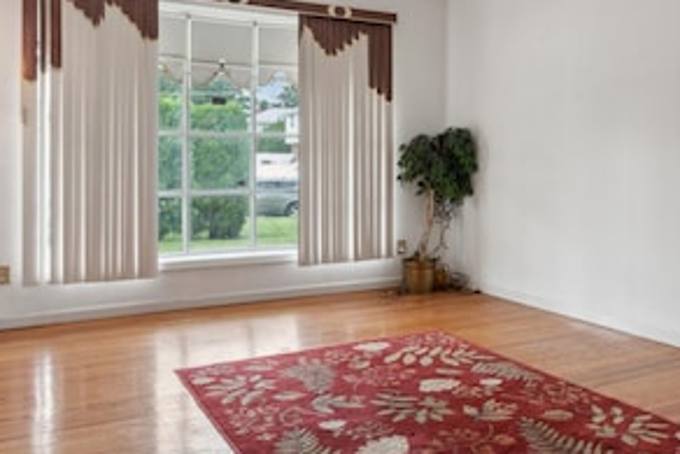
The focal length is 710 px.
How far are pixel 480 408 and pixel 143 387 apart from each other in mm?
1653

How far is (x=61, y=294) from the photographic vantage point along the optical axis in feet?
17.4

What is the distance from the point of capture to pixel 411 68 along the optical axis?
6.08 meters

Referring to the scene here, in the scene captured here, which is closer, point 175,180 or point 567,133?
point 567,133

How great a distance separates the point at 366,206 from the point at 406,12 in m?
1.70

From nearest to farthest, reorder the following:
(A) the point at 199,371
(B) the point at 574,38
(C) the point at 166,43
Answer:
1. (A) the point at 199,371
2. (B) the point at 574,38
3. (C) the point at 166,43

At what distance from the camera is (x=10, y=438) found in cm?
320

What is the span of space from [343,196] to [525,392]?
2858 mm

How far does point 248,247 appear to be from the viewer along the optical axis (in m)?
5.96

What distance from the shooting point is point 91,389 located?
12.4ft

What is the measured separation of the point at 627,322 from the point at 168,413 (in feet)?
8.94

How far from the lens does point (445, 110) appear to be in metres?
6.25

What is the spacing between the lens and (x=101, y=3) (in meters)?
5.14

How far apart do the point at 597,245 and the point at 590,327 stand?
539mm

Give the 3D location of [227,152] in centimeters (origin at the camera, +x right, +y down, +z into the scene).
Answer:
(-85, -60, 584)

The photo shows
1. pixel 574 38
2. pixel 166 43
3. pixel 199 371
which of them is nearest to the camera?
pixel 199 371

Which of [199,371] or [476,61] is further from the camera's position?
[476,61]

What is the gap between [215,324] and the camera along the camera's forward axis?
16.6ft

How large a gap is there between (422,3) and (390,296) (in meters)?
2.54

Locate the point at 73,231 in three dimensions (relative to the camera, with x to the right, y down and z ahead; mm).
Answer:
(-1715, 3, 5176)

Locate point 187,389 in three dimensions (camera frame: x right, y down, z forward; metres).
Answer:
(-0.69, 0.76, 3.70)

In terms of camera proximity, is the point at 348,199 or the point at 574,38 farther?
the point at 348,199

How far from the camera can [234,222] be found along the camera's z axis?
5920mm
